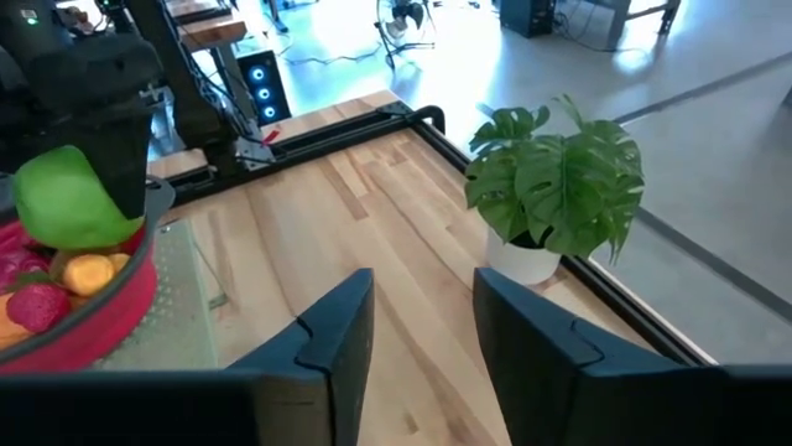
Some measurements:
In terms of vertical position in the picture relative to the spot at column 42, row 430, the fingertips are further up.
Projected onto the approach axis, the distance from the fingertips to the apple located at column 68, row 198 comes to 0.161 meters.
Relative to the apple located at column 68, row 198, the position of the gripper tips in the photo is lower.
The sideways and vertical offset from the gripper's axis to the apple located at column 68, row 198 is 0.230 meters to the left and 0.025 meters down.
